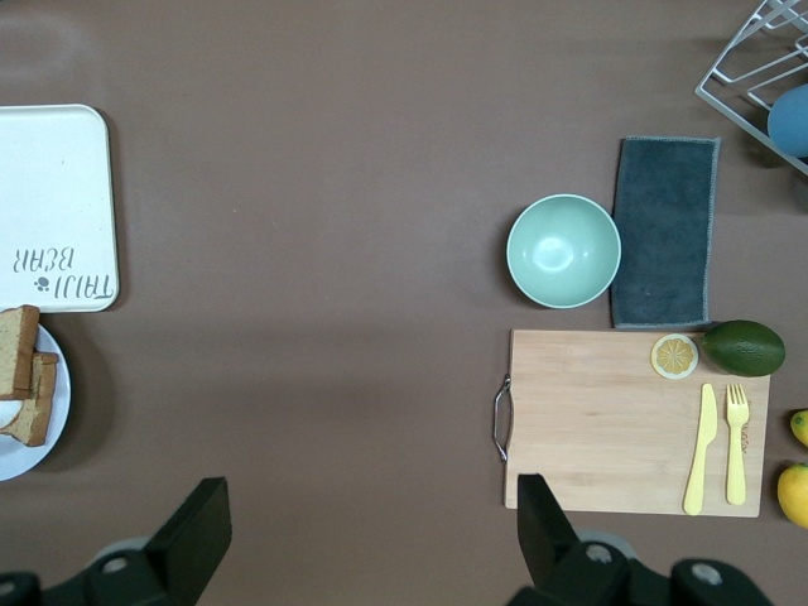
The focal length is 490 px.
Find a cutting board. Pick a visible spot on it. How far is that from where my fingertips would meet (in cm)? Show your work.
Where the fingertips would meet: pixel (374, 482), depth ~ 16.4 cm
Cutting board: pixel (601, 426), depth ~ 62.6 cm
Ahead = object depth - fingertip depth = 62.6 - 16.4 = 46.2 cm
Right of the fingertips ~ 26.1 cm
Down from the fingertips ~ 9.6 cm
Straight-line distance = sqrt(ahead**2 + right**2 + down**2) = sqrt(46.2**2 + 26.1**2 + 9.6**2) = 53.9 cm
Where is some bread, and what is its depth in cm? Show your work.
Pixel: (18, 322)
Edges: (19, 307), (19, 398)
Size in the image = 398 - 307 = 91 px
Physical size ~ 11.1 cm
Depth = focal length * physical size / size in the image = 490 * 11.1 / 91 = 59.8 cm
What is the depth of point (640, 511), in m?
0.63
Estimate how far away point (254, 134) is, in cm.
62.0
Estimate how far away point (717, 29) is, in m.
0.59
